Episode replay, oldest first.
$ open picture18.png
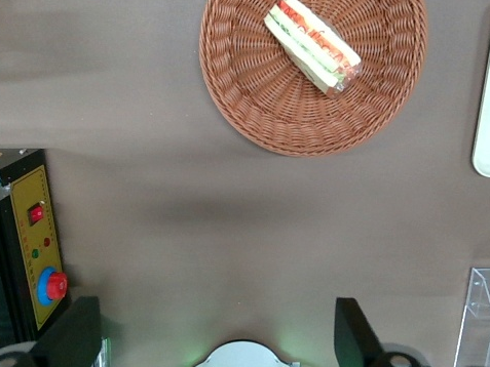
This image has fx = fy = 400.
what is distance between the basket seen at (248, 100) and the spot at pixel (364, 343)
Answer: 487 mm.
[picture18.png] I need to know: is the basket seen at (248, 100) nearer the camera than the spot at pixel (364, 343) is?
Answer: No.
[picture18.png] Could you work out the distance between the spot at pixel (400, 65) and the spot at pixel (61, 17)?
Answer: 472 mm.
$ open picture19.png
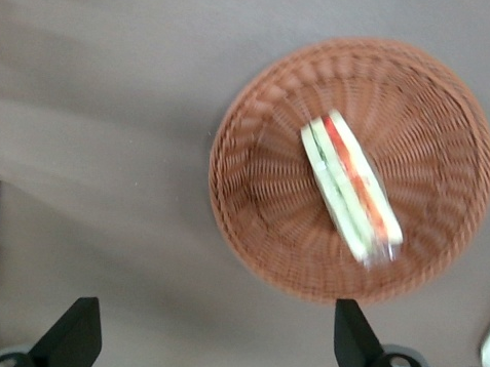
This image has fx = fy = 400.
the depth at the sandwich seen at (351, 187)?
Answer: 377 mm.
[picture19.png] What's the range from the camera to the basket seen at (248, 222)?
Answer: 468 mm.
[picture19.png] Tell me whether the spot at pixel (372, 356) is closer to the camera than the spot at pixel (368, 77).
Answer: Yes.
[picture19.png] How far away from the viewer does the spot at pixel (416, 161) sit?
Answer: 447 mm.
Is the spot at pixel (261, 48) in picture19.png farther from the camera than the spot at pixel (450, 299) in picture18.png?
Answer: No.
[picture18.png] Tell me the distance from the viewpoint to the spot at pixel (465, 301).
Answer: 698 mm.
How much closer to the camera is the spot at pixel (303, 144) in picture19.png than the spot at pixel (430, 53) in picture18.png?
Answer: 111 mm.
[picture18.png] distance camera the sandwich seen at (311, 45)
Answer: 471 mm.
